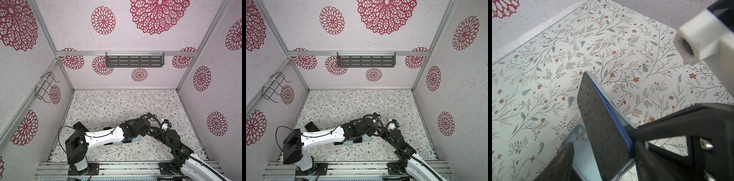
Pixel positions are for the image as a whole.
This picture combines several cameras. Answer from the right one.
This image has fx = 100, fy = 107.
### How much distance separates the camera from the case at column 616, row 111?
~0.118 m

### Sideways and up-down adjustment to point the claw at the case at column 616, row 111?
Right 0.016 m / up 0.014 m

